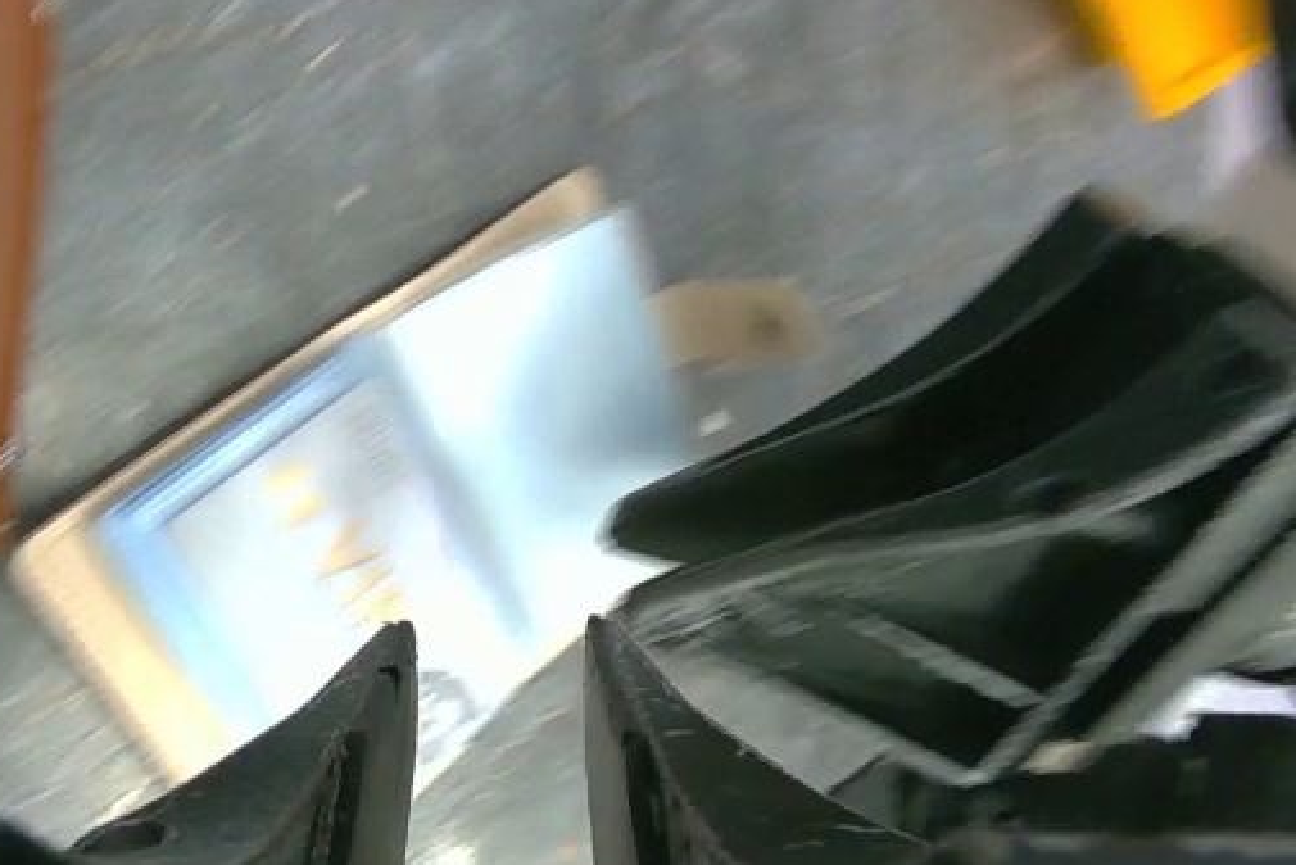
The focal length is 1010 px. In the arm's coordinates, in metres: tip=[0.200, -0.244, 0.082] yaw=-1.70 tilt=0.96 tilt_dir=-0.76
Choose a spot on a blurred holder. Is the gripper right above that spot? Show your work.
Blurred holder: at (368, 481)
Spot straight below the gripper: (276, 582)
Offset right in the image ≈ 0.021 m
Offset up in the image ≈ 0.019 m
Image right, in the arm's axes = (cos(yaw), sin(yaw)) = (cos(-1.70), sin(-1.70)) = (-0.129, -0.992)
Image up, in the arm's axes = (-sin(yaw), cos(yaw)) = (0.992, -0.129)
Move = offset right · image right + offset up · image up = 0.021 · (-0.129, -0.992) + 0.019 · (0.992, -0.129) = (0.016, -0.023) m
Target = tip + move = (0.200, -0.244) + (0.016, -0.023) = (0.216, -0.267) m
Length of the move = √(0.016² + (-0.023)²) = 0.028 m
Lined up (within 0.02 m)? 0.028 ≥ 0.02, so no
